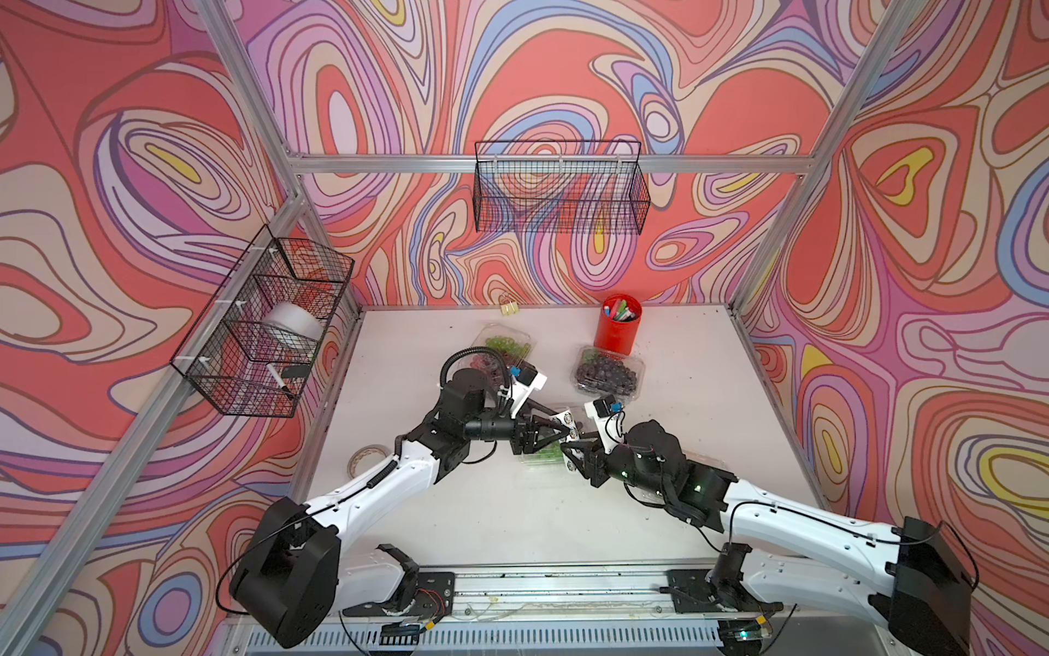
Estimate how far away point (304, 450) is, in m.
0.99
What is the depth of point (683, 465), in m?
0.60
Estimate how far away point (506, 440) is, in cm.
69.2
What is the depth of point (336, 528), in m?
0.44
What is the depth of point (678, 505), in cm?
57.6
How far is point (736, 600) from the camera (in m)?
0.65
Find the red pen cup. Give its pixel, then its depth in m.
(619, 315), 1.069 m
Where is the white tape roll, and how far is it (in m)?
(293, 318), 0.750 m
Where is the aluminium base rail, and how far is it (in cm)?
(595, 591), 76.5 cm
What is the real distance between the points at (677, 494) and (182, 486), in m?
0.78
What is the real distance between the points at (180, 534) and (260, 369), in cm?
28.7
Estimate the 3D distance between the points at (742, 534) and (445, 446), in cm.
43.3
